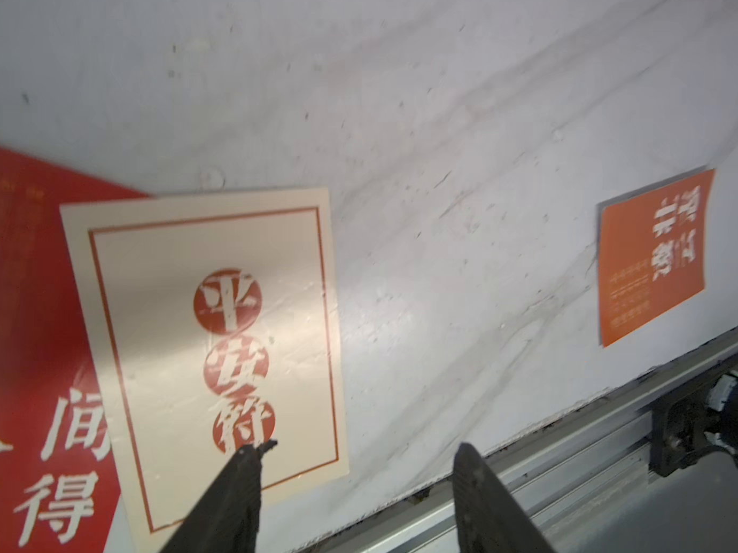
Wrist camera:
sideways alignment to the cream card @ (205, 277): 5.8 cm left
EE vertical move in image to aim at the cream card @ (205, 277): up
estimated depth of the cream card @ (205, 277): 14.8 cm
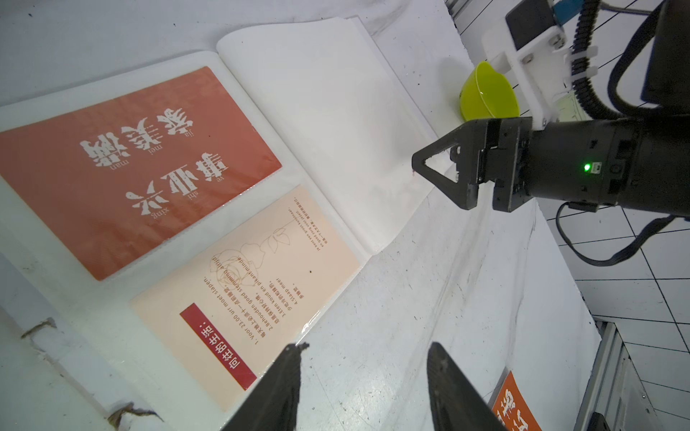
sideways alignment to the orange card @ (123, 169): 16.4 cm left
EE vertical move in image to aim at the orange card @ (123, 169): up
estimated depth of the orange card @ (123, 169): 17.0 cm
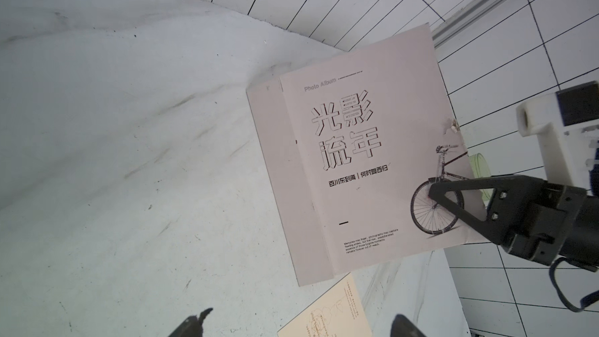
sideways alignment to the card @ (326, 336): 4.8 cm right
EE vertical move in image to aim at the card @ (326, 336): down
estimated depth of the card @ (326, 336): 28.5 cm
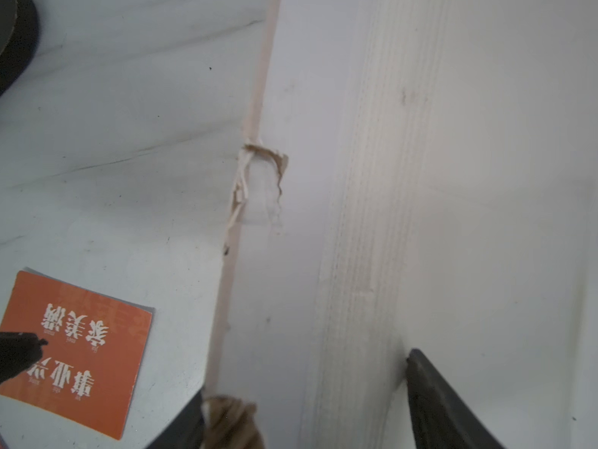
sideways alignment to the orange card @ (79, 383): 21.2 cm left
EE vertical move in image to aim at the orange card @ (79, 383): down
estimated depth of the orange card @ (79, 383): 21.9 cm
